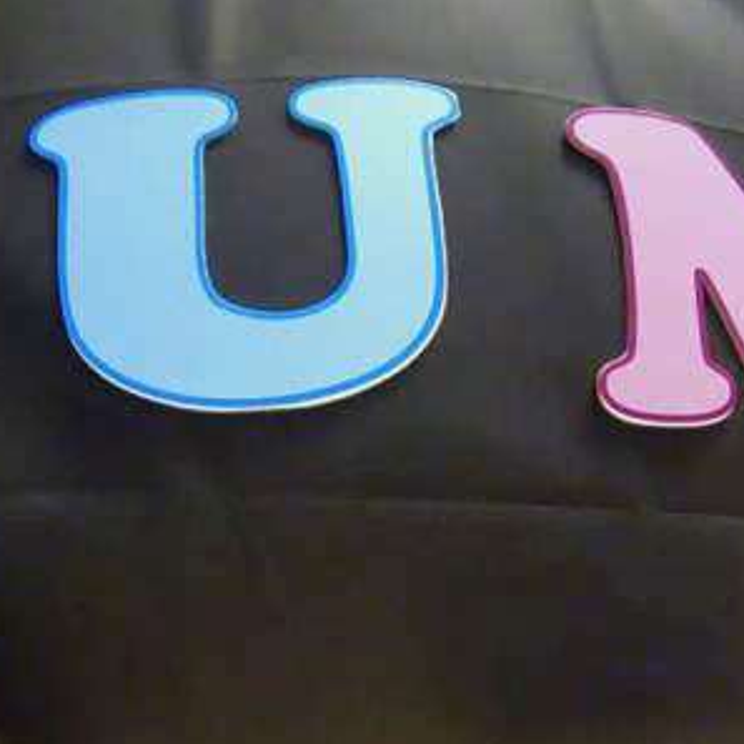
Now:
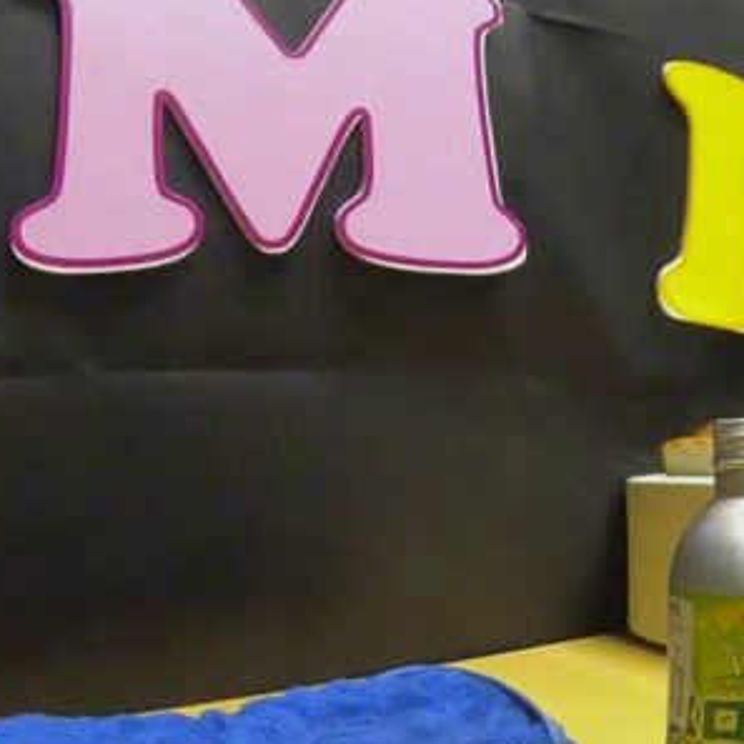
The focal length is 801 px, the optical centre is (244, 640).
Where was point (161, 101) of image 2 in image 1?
[699, 278]
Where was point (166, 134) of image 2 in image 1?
[705, 308]
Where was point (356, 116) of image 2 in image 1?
out of view
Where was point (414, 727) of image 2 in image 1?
out of view
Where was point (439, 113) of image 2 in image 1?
out of view
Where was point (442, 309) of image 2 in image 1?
out of view
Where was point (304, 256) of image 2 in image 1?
out of view
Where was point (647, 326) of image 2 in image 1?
out of view
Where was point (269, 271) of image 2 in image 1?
out of view
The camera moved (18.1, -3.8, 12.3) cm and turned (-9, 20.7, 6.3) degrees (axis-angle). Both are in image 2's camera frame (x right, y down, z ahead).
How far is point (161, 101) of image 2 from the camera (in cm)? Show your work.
Match in image 1: (699, 278)
Lens distortion: too large to triangulate
Estimated depth ≈ 40.8 cm
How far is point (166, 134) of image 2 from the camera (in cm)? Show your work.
Match in image 1: (705, 308)
Lens distortion: too large to triangulate
Estimated depth ≈ 42.0 cm
